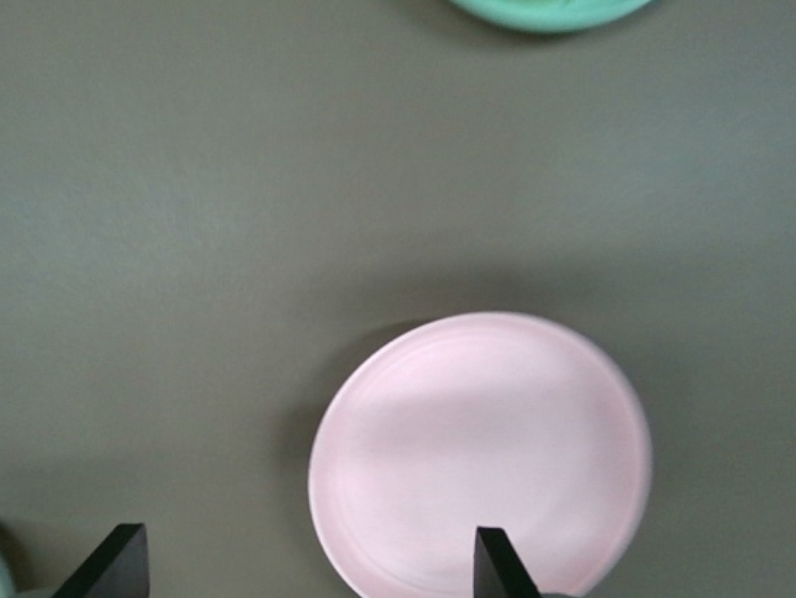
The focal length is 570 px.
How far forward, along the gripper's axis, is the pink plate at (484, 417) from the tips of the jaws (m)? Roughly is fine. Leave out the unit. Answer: 0.19
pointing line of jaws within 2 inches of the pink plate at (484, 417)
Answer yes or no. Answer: no
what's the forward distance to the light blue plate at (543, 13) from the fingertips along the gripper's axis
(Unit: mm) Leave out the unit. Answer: 160
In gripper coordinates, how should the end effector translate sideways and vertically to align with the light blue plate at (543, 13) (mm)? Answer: right by 117 and up by 230
